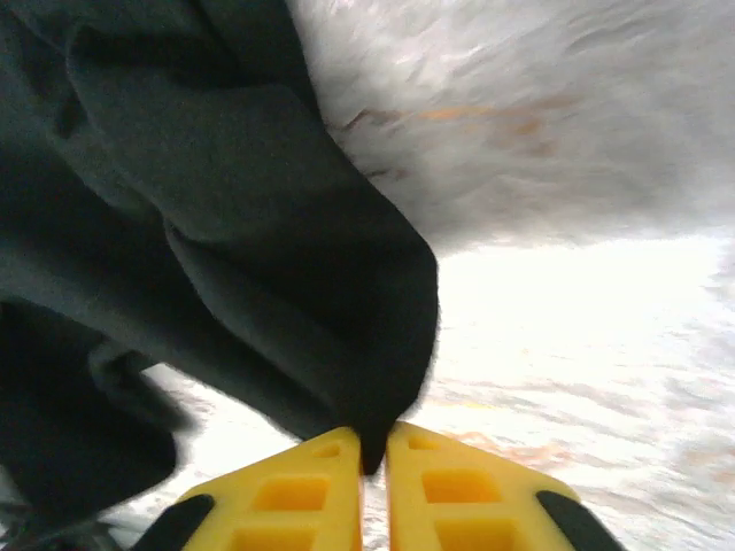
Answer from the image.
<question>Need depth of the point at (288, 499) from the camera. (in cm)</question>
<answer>about 7.3 cm</answer>
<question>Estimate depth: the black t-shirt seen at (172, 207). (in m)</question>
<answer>about 0.126 m</answer>
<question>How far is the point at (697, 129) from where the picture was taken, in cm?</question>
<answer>about 9.5 cm</answer>
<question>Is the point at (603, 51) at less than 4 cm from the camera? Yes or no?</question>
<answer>no</answer>
